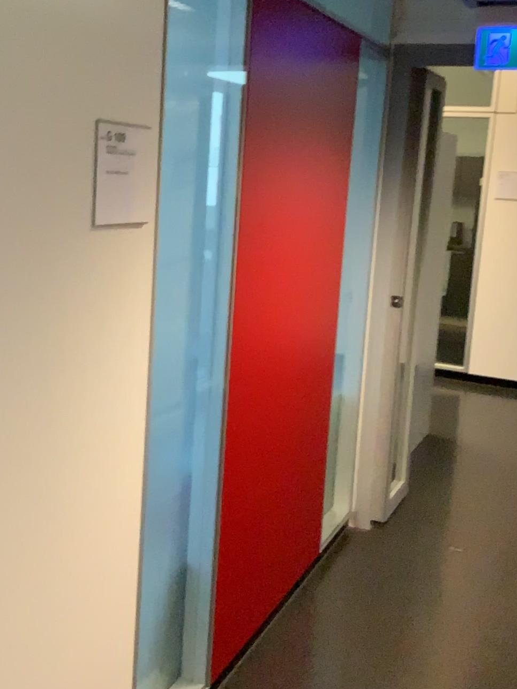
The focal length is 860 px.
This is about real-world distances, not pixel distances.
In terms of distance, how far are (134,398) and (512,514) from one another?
2.86m

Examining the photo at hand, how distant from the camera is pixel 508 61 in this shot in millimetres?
3519

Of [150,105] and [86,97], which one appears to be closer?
[86,97]

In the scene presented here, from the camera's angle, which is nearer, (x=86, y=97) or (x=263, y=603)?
(x=86, y=97)

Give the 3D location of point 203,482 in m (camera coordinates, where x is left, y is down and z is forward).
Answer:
(0.17, 0.42, 2.62)

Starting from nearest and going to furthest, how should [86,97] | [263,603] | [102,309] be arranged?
1. [86,97]
2. [102,309]
3. [263,603]

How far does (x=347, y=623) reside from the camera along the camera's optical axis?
3221 mm

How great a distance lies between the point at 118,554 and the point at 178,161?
1.04 m

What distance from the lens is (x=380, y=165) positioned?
3.80 m

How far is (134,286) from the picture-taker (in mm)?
1925

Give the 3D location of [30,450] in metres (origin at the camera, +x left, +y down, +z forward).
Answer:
(0.43, 0.20, 1.63)

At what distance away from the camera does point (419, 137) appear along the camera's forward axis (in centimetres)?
408

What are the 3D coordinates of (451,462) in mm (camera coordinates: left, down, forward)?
(-1092, 664, 4950)

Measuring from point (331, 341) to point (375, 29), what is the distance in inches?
54.7

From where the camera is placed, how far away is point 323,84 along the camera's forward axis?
282cm

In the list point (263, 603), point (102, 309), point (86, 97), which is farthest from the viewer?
point (263, 603)

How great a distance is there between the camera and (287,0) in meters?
2.62

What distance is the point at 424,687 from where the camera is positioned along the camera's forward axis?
9.39 feet

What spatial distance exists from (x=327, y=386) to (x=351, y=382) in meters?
0.43

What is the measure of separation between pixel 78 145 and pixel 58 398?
0.50 metres

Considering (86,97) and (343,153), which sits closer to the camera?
(86,97)

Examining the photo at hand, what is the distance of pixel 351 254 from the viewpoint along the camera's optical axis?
3.69 metres

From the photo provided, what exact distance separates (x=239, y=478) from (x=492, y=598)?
137 centimetres
